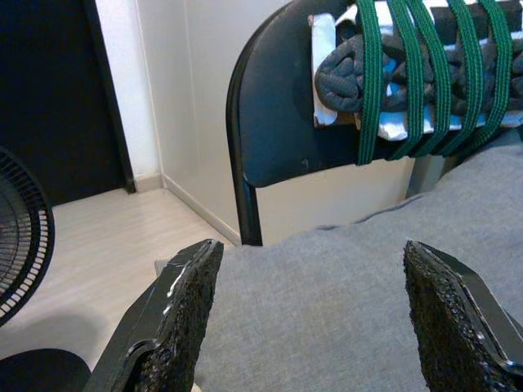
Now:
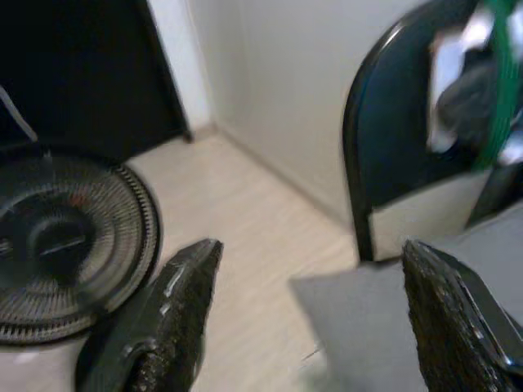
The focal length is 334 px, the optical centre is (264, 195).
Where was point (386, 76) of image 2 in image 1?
[268, 45]
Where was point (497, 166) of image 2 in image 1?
[380, 145]
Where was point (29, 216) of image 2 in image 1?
out of view
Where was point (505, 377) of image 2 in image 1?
on the gripper
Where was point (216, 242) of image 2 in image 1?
on the gripper
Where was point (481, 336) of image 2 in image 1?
on the gripper
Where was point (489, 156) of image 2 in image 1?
[370, 131]
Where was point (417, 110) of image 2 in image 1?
[299, 82]
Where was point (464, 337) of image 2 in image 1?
on the gripper
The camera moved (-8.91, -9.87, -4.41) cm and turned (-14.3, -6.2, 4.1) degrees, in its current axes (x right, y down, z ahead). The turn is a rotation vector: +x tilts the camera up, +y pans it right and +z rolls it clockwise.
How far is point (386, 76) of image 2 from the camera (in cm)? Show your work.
Match in image 1: (268, 45)
Lens distortion: small
With the camera's turn undone = (268, 45) rotated by (14.3, 6.2, -4.1) degrees = (292, -73)
Shift in y = -73 − 76 = -149 px
Pixels from centre = -73 − 195 = -268 px
Depth = (focal length × move down − pixels from centre × move ahead) ÷ shift = (334 × (-9.87) − (-268) × (-4.41)) ÷ (-149) = (-3296.58 − 1181.88) ÷ (-149) = -4478.46 ÷ (-149) = 30.1 cm
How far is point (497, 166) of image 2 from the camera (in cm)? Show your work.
Match in image 1: (380, 145)
Lens distortion: small
With the camera's turn undone = (380, 145) rotated by (14.3, 6.2, -4.1) degrees = (426, 39)
Shift in y = 39 − 166 = -127 px
Pixels from centre = 39 − 195 = -156 px
Depth = (focal length × move down − pixels from centre × move ahead) ÷ shift = (334 × (-9.87) − (-156) × (-4.41)) ÷ (-127) = (-3296.58 − 687.96) ÷ (-127) = -3984.54 ÷ (-127) = 31.4 cm
